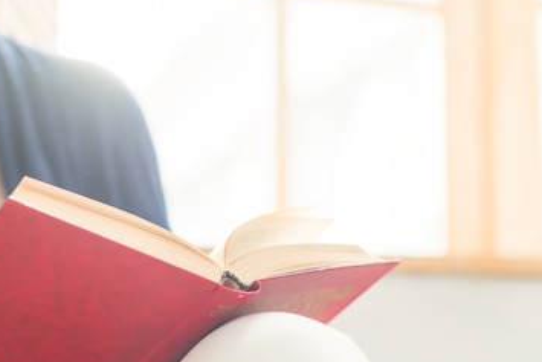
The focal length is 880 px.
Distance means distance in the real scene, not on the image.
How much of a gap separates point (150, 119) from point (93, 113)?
933 mm

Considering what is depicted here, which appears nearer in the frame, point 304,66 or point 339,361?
point 339,361

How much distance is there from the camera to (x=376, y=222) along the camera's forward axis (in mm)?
2032

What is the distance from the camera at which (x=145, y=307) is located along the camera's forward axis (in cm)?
55

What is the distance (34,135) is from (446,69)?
3.59ft

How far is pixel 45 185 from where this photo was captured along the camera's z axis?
1.77ft

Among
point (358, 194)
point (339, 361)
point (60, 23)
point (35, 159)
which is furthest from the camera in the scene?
point (358, 194)

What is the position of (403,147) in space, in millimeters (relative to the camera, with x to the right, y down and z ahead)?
(308, -78, 2050)

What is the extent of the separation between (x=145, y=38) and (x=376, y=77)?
0.83 metres

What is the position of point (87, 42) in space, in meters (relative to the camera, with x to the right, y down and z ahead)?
(-0.37, -0.28, 1.74)

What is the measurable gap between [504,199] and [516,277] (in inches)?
15.0

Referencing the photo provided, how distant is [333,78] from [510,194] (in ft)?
2.76

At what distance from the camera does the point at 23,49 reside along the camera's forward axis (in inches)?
41.6

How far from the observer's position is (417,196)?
77.4 inches

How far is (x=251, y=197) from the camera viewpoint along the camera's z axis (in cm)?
239

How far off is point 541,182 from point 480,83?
24cm

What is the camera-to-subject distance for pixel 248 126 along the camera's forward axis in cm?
193

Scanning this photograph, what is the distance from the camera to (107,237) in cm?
52

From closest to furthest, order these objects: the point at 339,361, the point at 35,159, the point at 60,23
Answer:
the point at 339,361 < the point at 35,159 < the point at 60,23

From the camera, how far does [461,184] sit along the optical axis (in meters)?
1.80

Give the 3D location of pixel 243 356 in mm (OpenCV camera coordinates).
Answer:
(-17, 110, 548)

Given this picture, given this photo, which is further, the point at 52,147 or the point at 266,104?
the point at 266,104

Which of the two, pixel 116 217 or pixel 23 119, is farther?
pixel 23 119
